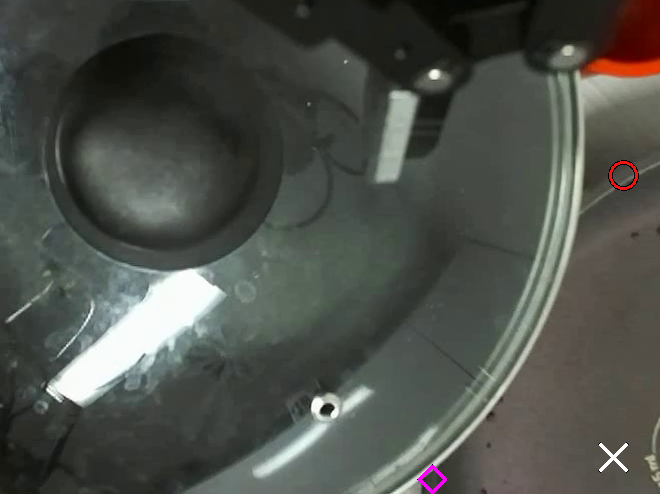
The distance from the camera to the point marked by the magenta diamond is 0.331 m.
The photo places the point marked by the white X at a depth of 0.361 m.
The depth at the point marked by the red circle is 0.300 m.
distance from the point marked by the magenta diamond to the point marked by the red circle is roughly 0.155 m
